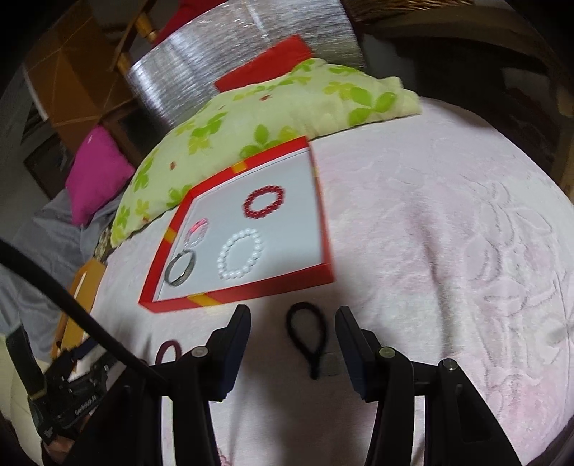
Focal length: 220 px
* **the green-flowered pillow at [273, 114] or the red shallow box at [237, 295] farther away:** the green-flowered pillow
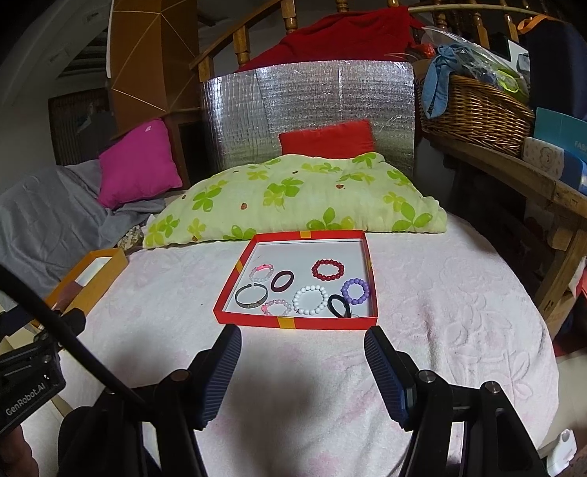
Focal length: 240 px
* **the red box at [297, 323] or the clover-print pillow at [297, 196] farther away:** the clover-print pillow
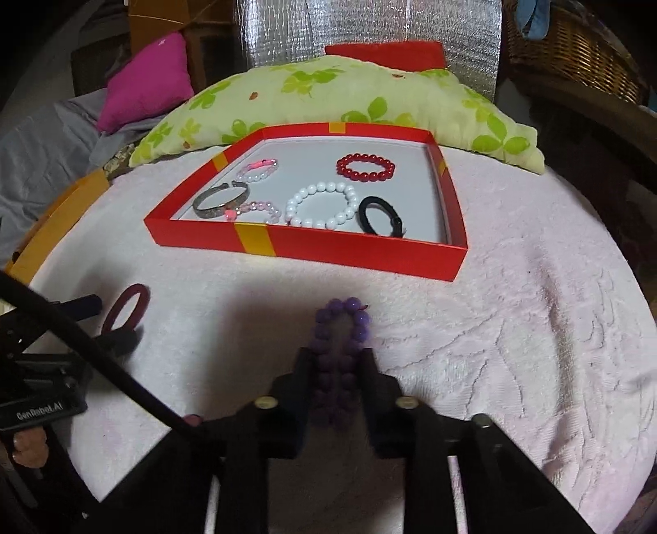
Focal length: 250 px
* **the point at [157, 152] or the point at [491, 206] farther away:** the point at [157, 152]
